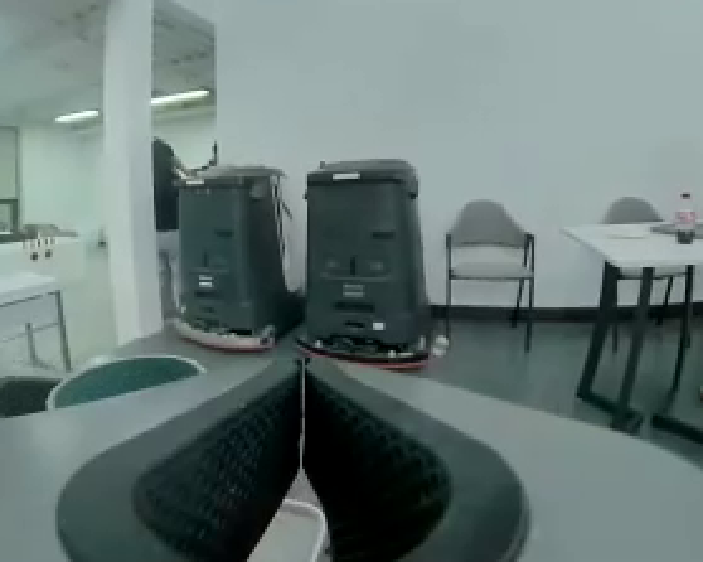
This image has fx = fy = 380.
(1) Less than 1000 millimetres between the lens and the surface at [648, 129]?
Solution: no
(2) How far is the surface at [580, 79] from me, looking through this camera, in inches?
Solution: 79.5 inches
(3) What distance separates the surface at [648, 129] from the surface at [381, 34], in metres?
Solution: 1.865 metres
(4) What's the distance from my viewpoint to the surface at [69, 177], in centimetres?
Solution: 489.2 centimetres
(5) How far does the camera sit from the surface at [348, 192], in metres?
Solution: 1.809 metres
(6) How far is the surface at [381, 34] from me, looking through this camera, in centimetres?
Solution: 218.8 centimetres
